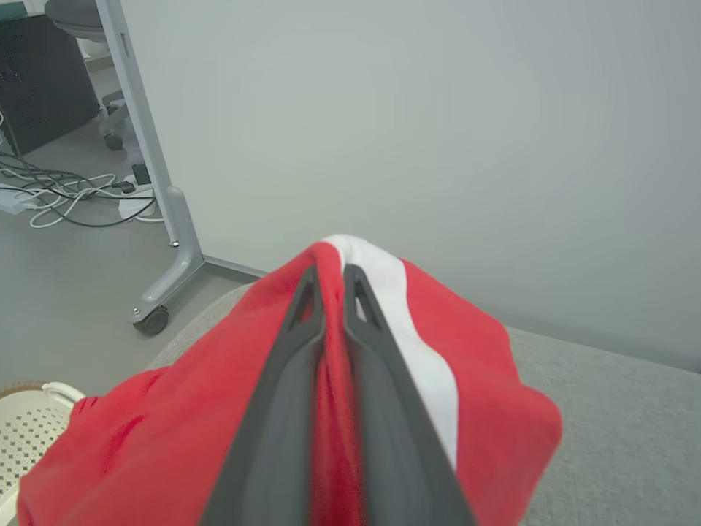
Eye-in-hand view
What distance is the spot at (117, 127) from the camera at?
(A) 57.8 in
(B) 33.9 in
(A)
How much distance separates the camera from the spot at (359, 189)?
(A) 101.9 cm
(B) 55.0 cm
(B)
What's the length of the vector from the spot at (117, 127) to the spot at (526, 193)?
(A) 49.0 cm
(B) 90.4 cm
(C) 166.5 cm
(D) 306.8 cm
(C)
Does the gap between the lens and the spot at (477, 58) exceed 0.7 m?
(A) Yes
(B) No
(B)
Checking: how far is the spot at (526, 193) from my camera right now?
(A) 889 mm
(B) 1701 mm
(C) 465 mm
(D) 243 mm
(C)
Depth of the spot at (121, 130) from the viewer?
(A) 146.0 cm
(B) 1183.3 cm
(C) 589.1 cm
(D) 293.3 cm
(A)
